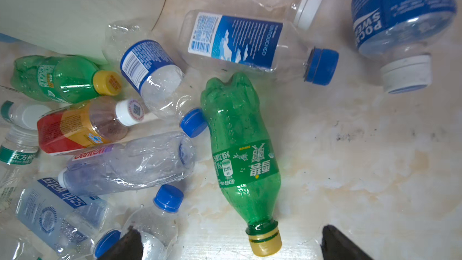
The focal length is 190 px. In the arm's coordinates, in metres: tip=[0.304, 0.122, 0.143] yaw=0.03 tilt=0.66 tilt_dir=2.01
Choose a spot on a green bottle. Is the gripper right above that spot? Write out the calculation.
Green bottle: pixel (249, 177)
Where the gripper would land: (254, 202)
Offset right in the image: about -0.002 m
Offset up in the image: about 0.021 m
Image right, in the arm's axes = (cos(yaw), sin(yaw)) = (cos(0.03), sin(0.03)) = (1.000, 0.030)
Image up, in the arm's axes = (-sin(yaw), cos(yaw)) = (-0.030, 1.000)
Move = offset right * image right + offset up * image up = -0.002 * (1.000, 0.030) + 0.021 * (-0.030, 1.000) = (-0.003, 0.021) m
Goal = tip + move = (0.304, 0.122) + (-0.003, 0.021) = (0.301, 0.143) m
Distance to move = sqrt((-0.003)^2 + 0.021^2) = 0.021 m
Lined up (within 0.02 m)? 0.021 >= 0.02, so no
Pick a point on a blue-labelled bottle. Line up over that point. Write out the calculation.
Blue-labelled bottle: pixel (403, 7)
Where the gripper would land: (254, 202)
Offset right in the image: about 0.117 m
Offset up in the image: about 0.141 m
Image right, in the arm's axes = (cos(yaw), sin(yaw)) = (cos(0.03), sin(0.03)) = (1.000, 0.030)
Image up, in the arm's axes = (-sin(yaw), cos(yaw)) = (-0.030, 1.000)
Move = offset right * image right + offset up * image up = 0.117 * (1.000, 0.030) + 0.141 * (-0.030, 1.000) = (0.113, 0.145) m
Goal = tip + move = (0.304, 0.122) + (0.113, 0.145) = (0.417, 0.267) m
Distance to move = sqrt(0.113^2 + 0.145^2) = 0.184 m
Lined up before moving (within 0.02 m)? 0.184 >= 0.02, so no
